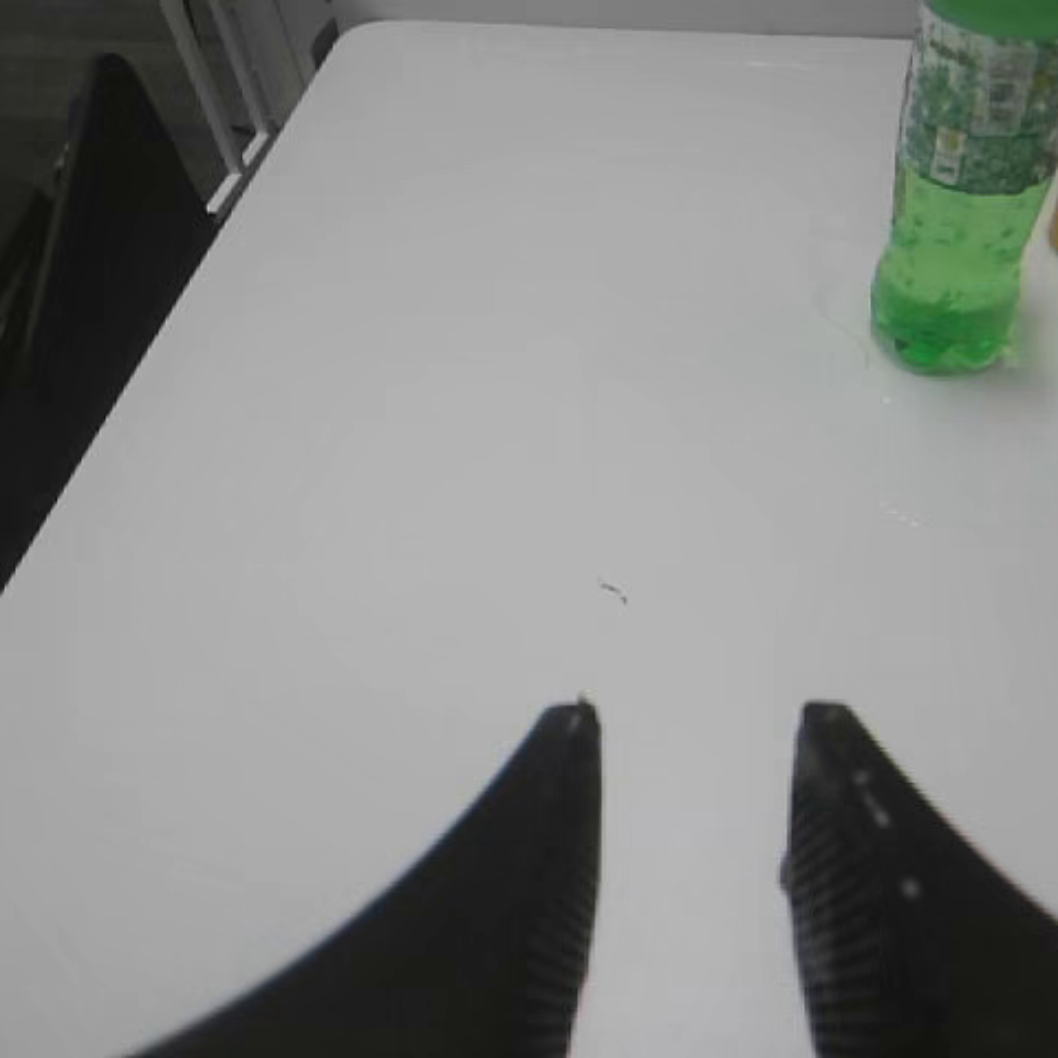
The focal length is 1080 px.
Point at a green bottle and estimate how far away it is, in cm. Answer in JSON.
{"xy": [966, 188], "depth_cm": 38.8}
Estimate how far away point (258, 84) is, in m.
1.463
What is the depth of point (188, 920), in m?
0.335
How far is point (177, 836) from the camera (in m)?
0.351
